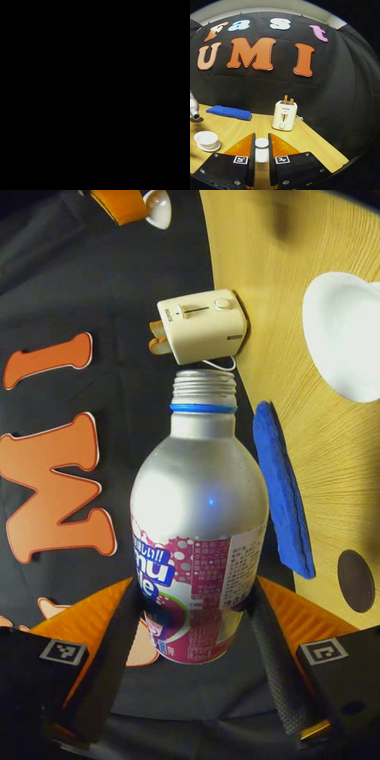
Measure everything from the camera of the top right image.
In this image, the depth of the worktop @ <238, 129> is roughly 0.36 meters.
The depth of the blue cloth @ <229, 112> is 0.50 meters.
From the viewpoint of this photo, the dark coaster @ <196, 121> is 0.26 meters away.
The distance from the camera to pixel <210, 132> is 0.17 meters.
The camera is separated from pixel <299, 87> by 0.62 meters.
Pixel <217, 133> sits 0.26 meters from the camera.
